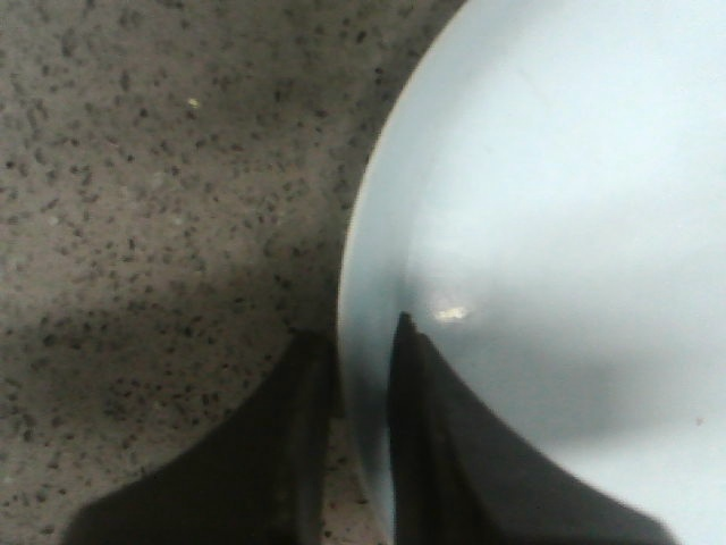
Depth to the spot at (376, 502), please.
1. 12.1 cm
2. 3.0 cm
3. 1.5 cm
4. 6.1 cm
1

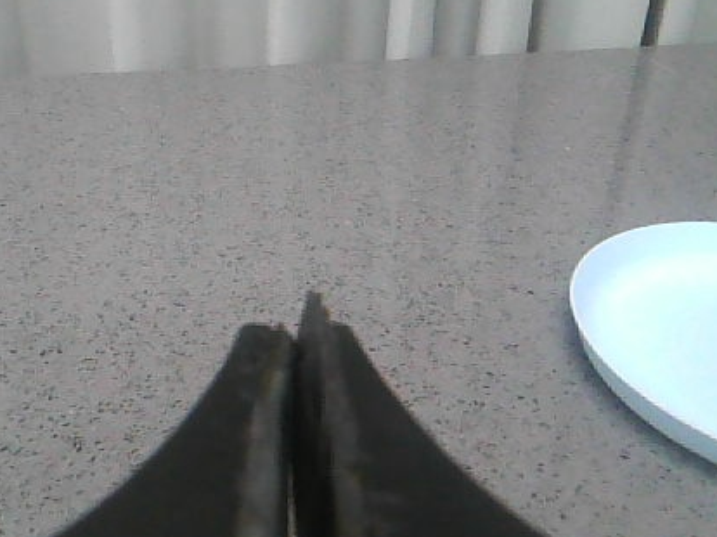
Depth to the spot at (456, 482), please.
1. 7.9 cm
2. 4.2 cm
1

